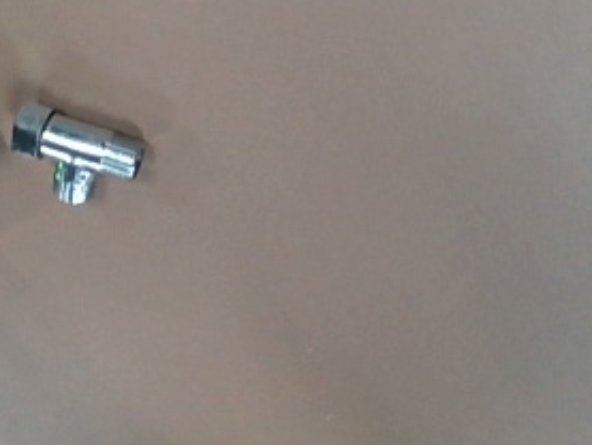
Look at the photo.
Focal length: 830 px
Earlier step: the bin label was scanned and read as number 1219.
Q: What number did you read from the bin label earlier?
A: 1219
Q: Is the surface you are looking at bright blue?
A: No, it's brownish.
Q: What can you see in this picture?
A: A shiny, T-shaped metal fitting lies on a plain brownish surface that is otherwise mostly empty.
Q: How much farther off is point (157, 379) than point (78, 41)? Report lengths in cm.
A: 8.6
